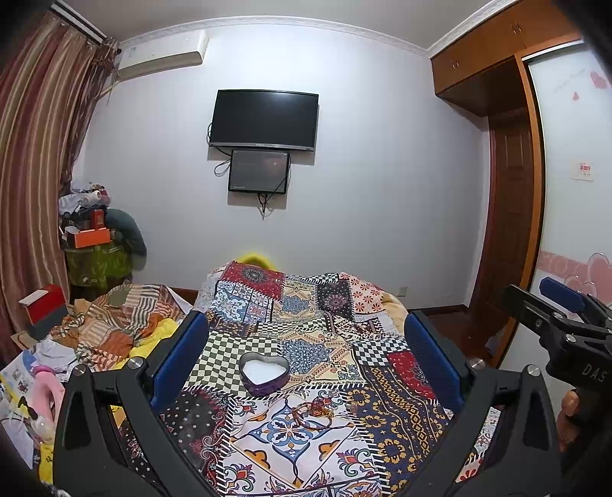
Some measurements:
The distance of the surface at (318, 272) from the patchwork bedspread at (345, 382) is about 1.37 metres.
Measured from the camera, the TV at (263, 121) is 1.42 metres away.
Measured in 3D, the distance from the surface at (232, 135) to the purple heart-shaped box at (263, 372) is 1.47 metres.
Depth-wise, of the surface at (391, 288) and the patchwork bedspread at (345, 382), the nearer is the patchwork bedspread at (345, 382).
